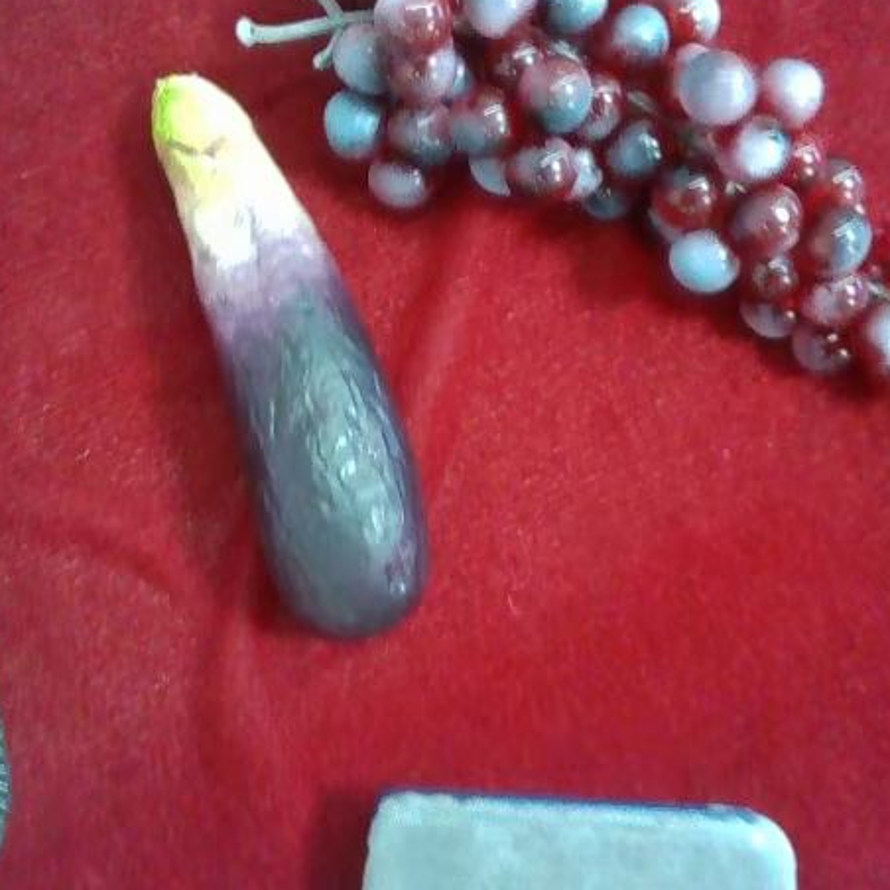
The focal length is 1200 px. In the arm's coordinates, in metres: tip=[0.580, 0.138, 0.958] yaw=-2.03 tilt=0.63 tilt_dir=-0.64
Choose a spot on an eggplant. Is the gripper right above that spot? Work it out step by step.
Eggplant: pixel (327, 455)
Going straight down, the gripper lands at: (371, 685)
Offset right in the picture ≈ -0.013 m
Offset up in the picture ≈ 0.055 m
Picture right, in the arm's axes = (cos(yaw), sin(yaw)) = (cos(-2.03), sin(-2.03)) = (-0.443, -0.896)
Picture up, in the arm's axes = (-sin(yaw), cos(yaw)) = (0.896, -0.443)
Move = offset right × picture right + offset up × picture up = -0.013 × (-0.443, -0.896) + 0.055 × (0.896, -0.443) = (0.055, -0.013) m
Target = tip + move = (0.580, 0.138) + (0.055, -0.013) = (0.635, 0.125) m
Length of the move = √(0.055² + (-0.013)²) = 0.057 m
Lined up (within 0.02 m)? 0.057 ≥ 0.02, so no
